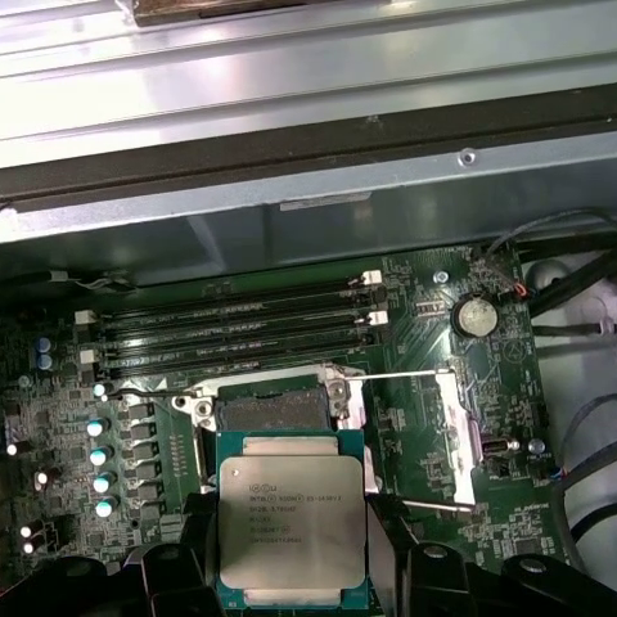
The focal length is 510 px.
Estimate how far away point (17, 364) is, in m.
0.274
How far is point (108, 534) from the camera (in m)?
0.265
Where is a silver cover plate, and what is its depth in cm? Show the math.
Pixel: (292, 510)
Opposite edges: (292, 456), (292, 589)
Size in the image = 589 - 456 = 133 px
True size ≈ 3.8 cm
Distance from the camera = focal length * true size / size in the image = 510 * 3.8 / 133 = 14.6 cm
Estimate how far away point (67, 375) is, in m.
0.272
